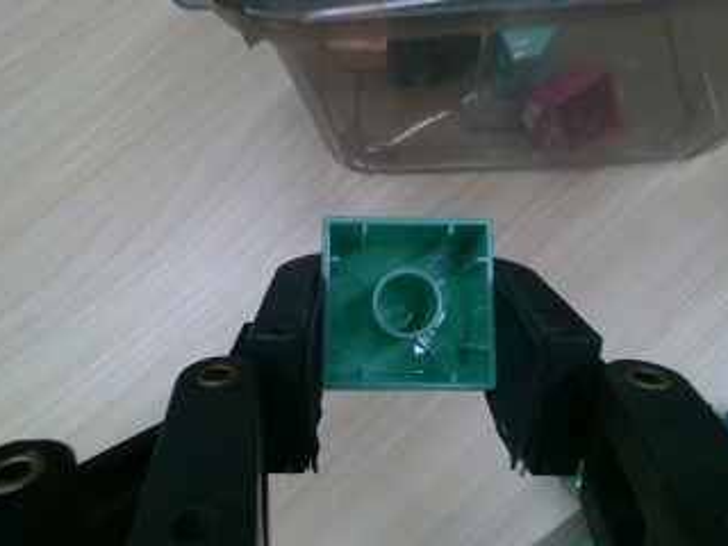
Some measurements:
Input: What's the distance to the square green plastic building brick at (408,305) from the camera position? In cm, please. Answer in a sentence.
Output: I'd say 9.9 cm.
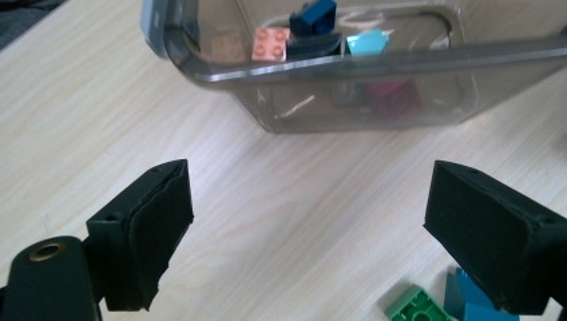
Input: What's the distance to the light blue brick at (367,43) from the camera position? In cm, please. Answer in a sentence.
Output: I'd say 23.6 cm.
